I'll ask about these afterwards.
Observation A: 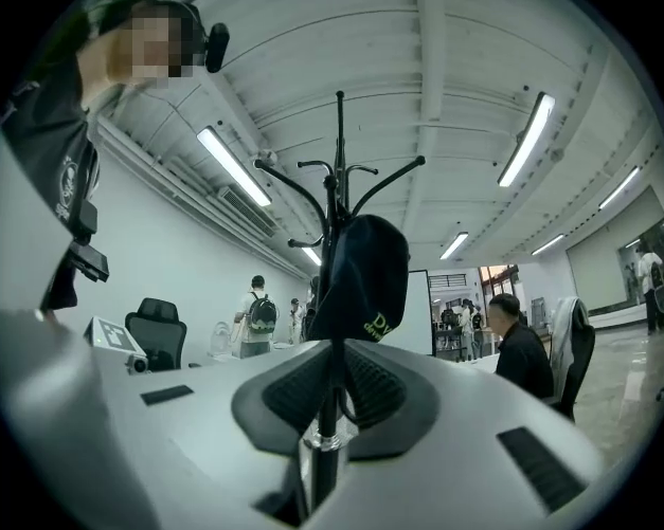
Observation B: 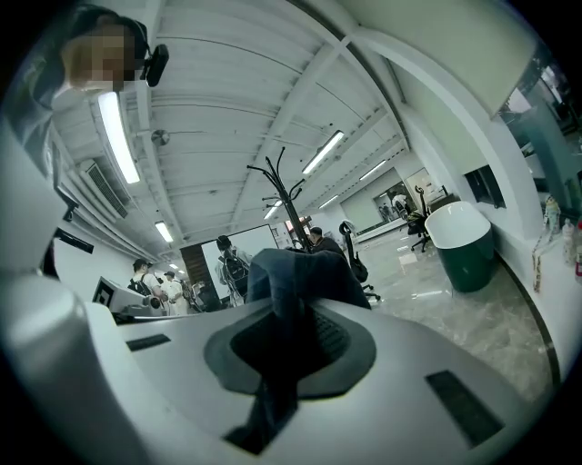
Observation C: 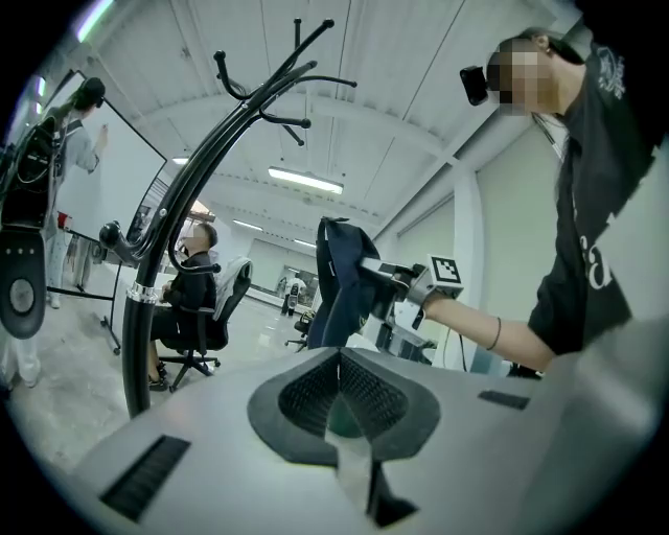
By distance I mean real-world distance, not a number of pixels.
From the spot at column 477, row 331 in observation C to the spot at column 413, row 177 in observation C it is 2.43 meters.
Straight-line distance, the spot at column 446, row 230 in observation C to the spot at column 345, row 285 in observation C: 1.97 meters.
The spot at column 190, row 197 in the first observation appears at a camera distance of 1.78 meters.
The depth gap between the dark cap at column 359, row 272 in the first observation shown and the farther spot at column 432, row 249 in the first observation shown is 3.64 meters.
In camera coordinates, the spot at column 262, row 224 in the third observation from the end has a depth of 2.82 meters.
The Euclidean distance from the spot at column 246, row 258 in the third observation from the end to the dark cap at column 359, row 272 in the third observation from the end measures 3.74 meters.
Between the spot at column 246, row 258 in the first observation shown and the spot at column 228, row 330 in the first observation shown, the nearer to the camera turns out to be the spot at column 228, row 330 in the first observation shown.
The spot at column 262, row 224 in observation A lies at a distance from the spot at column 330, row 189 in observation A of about 2.99 meters.
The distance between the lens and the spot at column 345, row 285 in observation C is 0.27 meters.
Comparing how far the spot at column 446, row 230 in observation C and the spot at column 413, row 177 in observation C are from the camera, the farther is the spot at column 413, row 177 in observation C.
